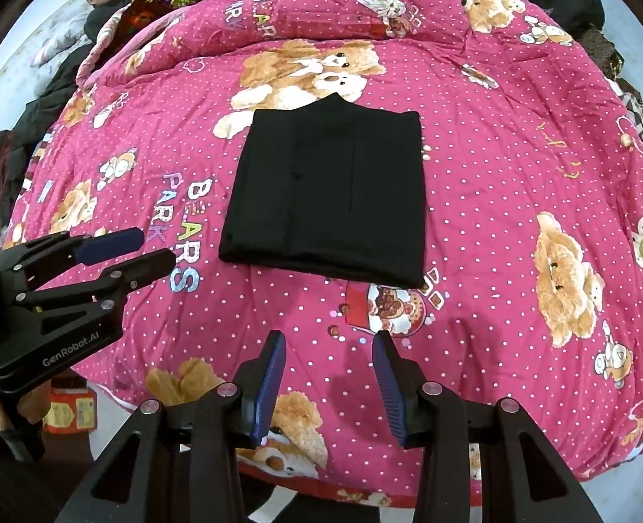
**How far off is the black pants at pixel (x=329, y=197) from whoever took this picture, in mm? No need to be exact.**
255

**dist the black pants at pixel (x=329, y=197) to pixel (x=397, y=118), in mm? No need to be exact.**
134

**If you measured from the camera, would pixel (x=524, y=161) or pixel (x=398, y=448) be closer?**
pixel (x=398, y=448)

